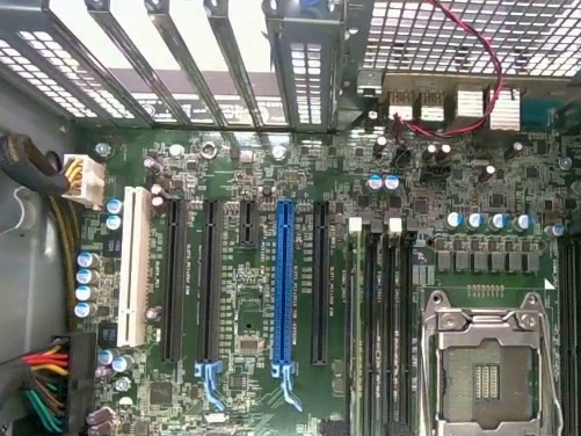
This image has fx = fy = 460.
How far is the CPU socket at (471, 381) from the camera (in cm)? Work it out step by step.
True size ≈ 7.9 cm
Endpoints: (419, 380), (553, 383)
Size in the image = √((553 - 419)² + (383 - 380)²) = 134 px
Depth = focal length · true size / size in the image = 460 · 7.9 / 134 = 27.1 cm
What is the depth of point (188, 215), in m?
0.261
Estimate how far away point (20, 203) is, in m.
0.211
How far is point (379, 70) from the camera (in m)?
0.236
